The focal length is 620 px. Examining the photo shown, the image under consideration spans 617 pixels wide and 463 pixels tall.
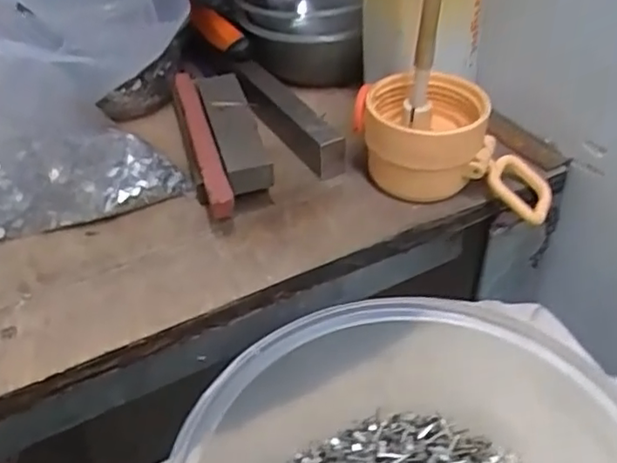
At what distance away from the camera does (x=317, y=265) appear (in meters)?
0.31

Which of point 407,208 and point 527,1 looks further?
point 527,1

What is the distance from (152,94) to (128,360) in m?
0.20

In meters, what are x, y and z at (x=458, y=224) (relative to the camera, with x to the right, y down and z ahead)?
(0.082, -0.004, 0.340)

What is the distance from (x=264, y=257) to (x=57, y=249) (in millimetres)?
111

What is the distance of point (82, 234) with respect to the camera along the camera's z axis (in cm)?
33.7

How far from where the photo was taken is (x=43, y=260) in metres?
0.32

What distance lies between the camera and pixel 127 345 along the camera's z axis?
27.7 cm

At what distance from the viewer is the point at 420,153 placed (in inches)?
12.31

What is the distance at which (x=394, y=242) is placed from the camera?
0.32 meters

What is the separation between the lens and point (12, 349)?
0.28 metres

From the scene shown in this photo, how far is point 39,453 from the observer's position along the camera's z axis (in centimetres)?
39.7

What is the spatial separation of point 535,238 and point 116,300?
0.785 ft

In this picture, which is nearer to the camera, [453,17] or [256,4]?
[453,17]

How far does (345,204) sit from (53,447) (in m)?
0.24

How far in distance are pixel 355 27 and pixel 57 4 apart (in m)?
0.18

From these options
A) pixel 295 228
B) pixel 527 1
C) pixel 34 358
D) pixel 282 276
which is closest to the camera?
pixel 34 358

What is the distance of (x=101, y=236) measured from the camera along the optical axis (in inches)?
13.17

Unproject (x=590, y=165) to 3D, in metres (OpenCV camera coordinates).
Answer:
(0.158, -0.037, 0.350)

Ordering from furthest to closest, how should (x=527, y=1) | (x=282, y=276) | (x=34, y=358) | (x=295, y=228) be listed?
(x=527, y=1) → (x=295, y=228) → (x=282, y=276) → (x=34, y=358)

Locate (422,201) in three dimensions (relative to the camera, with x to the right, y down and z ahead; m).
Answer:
(0.062, -0.016, 0.341)

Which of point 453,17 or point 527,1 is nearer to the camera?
point 453,17

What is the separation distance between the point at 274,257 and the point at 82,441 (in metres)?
0.19
